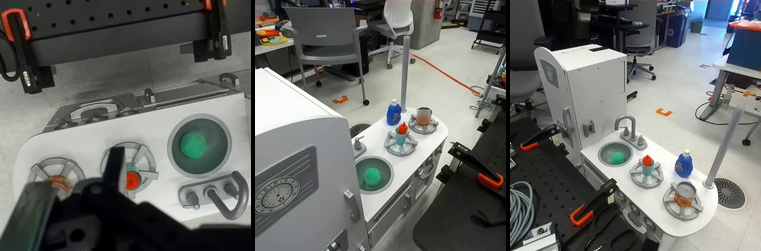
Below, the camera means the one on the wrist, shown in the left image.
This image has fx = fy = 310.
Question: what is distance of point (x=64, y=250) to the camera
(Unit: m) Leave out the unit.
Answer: 0.115

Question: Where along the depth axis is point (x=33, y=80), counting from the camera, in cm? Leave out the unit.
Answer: 42.4

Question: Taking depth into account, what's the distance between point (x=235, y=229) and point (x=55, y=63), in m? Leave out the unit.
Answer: 0.385

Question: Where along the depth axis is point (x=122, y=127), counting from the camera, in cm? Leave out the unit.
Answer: 72.0

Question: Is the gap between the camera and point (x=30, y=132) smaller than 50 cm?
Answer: Nope

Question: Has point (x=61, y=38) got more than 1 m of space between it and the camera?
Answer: Nope

